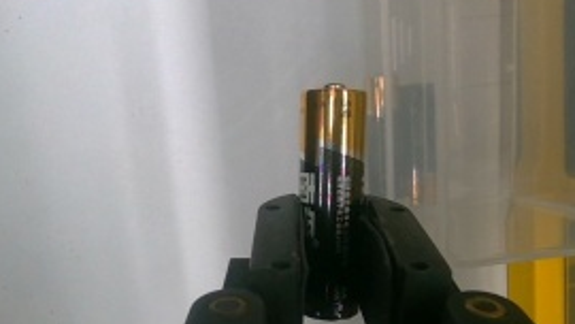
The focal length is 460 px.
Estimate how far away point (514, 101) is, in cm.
22.4
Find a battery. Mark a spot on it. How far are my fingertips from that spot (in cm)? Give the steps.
Where the fingertips would meet: at (329, 250), depth ≈ 11.2 cm
Battery: at (333, 137), depth ≈ 8.4 cm
Ahead = object depth − fingertip depth = 8.4 − 11.2 = -2.8 cm
Right of the fingertips ≈ -0.2 cm
Down from the fingertips ≈ -2.2 cm
Total distance = √(ahead² + right² + down²) = √((-2.8)² + (-0.2)² + (-2.2)²) = 3.6 cm
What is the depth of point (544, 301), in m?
0.219
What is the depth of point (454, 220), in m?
0.233
